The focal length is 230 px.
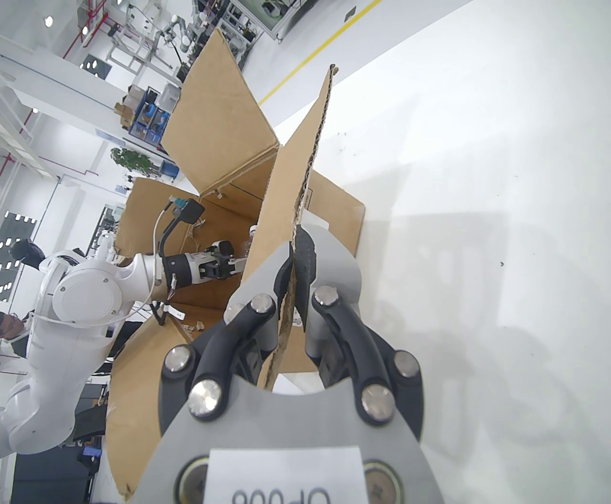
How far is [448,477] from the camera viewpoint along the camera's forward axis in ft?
0.56

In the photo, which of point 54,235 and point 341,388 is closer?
point 341,388

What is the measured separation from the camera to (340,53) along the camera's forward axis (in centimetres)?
173.3

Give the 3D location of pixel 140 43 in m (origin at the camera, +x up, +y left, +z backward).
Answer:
(4.170, 3.180, -4.402)

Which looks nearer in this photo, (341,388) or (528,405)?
(341,388)

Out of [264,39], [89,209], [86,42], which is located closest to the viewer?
[264,39]

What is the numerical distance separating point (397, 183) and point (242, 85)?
0.22 metres

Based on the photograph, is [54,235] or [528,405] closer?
[528,405]

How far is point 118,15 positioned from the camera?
13.969ft

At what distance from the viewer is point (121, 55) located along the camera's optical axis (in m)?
4.50

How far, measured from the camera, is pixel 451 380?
194mm

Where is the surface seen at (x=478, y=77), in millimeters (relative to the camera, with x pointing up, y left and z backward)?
(201, -221, -250)

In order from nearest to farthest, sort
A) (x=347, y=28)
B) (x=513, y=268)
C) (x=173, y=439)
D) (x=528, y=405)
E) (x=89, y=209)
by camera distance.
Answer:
(x=173, y=439)
(x=528, y=405)
(x=513, y=268)
(x=347, y=28)
(x=89, y=209)

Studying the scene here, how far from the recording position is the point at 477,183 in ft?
0.74

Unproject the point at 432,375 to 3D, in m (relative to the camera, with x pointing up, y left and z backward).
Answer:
(-0.124, -0.130, -0.207)

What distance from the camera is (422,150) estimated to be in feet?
0.94

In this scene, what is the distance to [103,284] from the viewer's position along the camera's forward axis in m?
0.30

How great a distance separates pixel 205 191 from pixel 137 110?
5932 millimetres

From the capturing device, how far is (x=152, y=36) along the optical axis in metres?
4.37

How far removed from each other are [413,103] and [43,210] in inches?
303.61

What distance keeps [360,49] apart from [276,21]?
2.09m

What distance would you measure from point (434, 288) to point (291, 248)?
0.19 metres

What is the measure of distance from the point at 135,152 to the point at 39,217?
2678 mm
